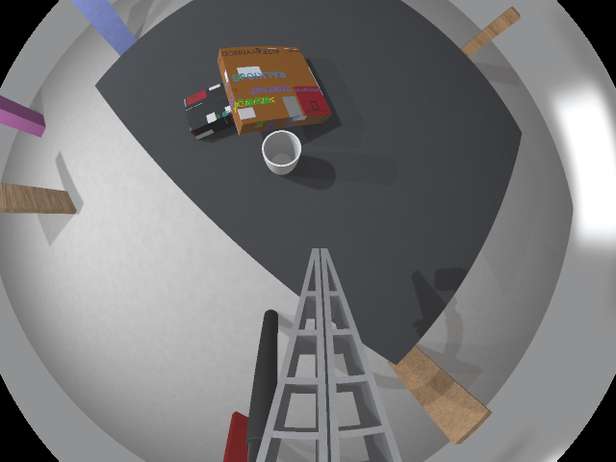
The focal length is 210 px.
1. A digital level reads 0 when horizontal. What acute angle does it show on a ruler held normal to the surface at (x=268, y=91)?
About 71°.
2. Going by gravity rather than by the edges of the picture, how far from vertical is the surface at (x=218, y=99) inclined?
About 90°.
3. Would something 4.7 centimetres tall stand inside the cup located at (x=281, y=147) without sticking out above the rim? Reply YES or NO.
YES.
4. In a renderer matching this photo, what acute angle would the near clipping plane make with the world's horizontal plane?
About 7°.
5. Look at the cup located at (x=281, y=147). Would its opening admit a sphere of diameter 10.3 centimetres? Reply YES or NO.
NO.
